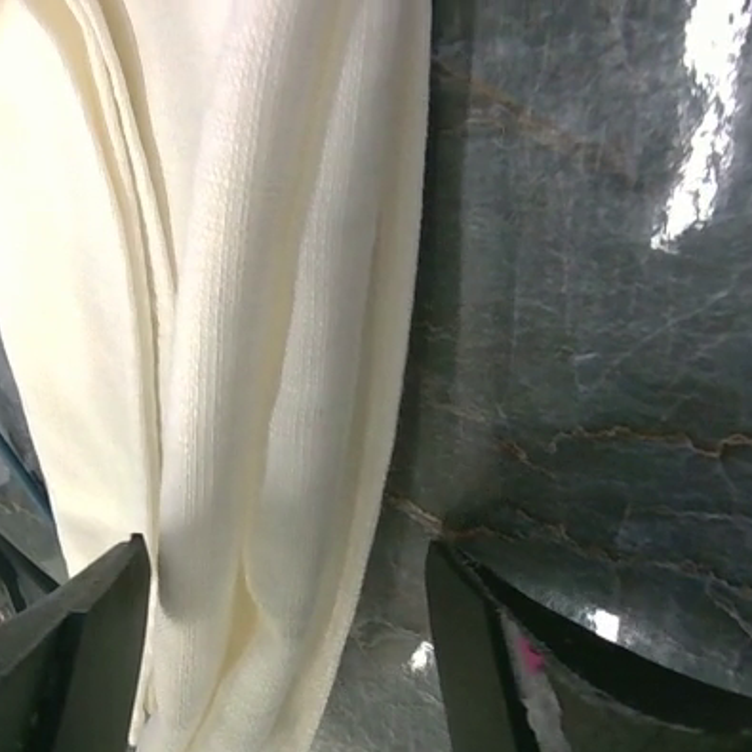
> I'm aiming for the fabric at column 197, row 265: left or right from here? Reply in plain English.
The fabric at column 197, row 265 lies to the gripper's left.
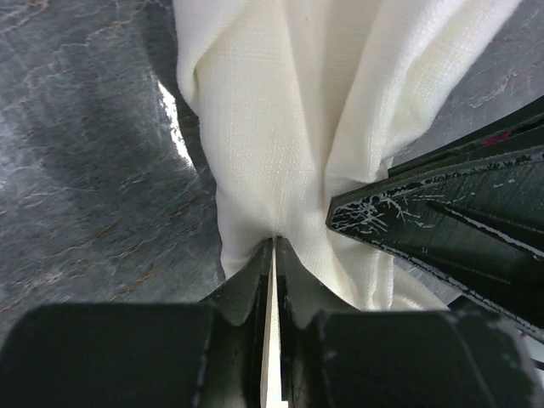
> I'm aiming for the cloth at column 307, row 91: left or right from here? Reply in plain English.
The cloth at column 307, row 91 lies to the gripper's right.
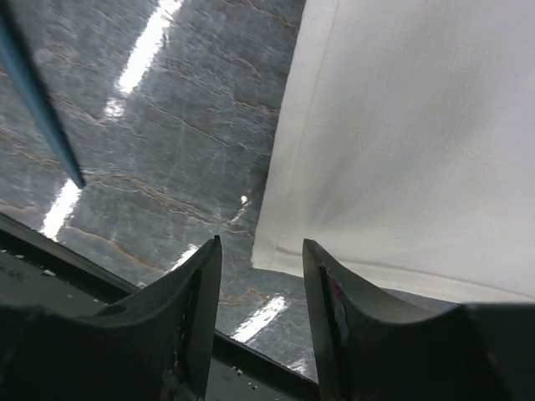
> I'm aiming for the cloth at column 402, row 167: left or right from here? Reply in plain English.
The cloth at column 402, row 167 lies to the gripper's right.
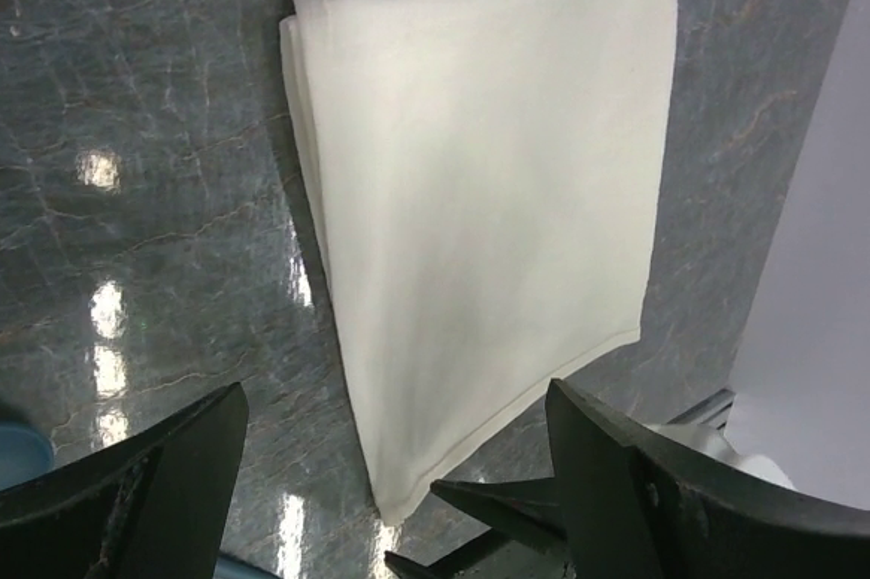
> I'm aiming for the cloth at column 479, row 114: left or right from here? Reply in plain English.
The cloth at column 479, row 114 lies to the gripper's right.
